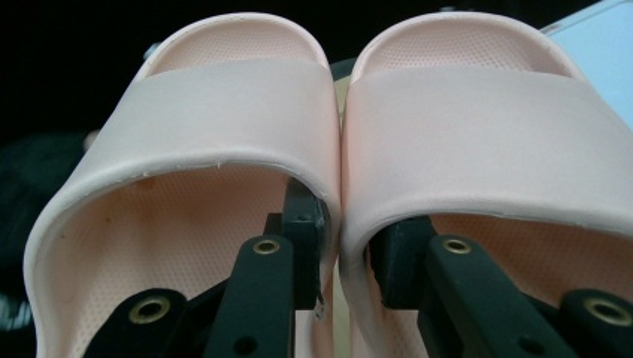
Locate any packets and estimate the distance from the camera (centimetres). Not found
What is the depth value of the point at <484, 285> in centimetres? Round it. 6 cm
Check: the point at <438, 23> nearer than 6 cm to camera? (Y/N) N
